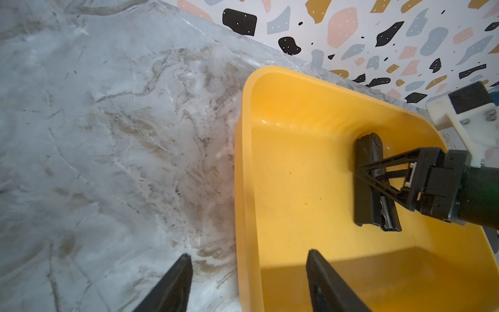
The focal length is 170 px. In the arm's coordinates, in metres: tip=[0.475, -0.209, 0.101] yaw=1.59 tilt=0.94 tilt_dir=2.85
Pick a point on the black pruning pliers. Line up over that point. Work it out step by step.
Black pruning pliers: at (368, 151)
Going straight down, the gripper lands at: (212, 253)
Gap right in the picture: about 0.212 m
Gap up in the picture: about 0.123 m
Picture right, in the arm's axes = (cos(yaw), sin(yaw)) = (cos(1.59), sin(1.59)) = (-0.019, 1.000)
Picture up, in the arm's axes = (-sin(yaw), cos(yaw)) = (-1.000, -0.019)
Move = gap right * picture right + gap up * picture up = 0.212 * (-0.019, 1.000) + 0.123 * (-1.000, -0.019) = (-0.127, 0.210) m
New position = tip + move = (0.475, -0.209) + (-0.127, 0.210) = (0.348, 0.001) m
Distance to move = sqrt((-0.127)^2 + 0.210^2) = 0.245 m
Already lined up (within 0.02 m)? 0.245 >= 0.02, so no
